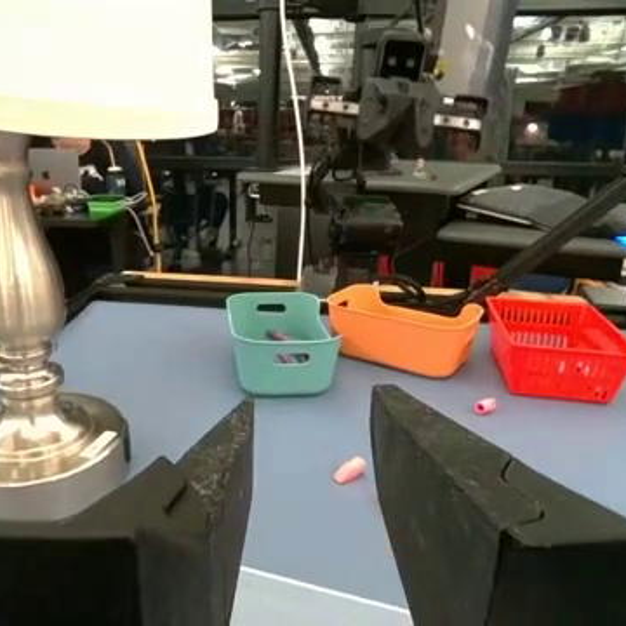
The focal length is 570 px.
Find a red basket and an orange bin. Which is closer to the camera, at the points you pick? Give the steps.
Red basket: pixel (567, 357), depth: about 50.5 cm
Orange bin: pixel (409, 339), depth: about 56.8 cm
Comparison: 50.5 < 56.8
Answer: red basket
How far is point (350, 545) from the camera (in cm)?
34.3
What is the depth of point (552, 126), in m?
3.13
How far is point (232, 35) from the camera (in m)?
3.13
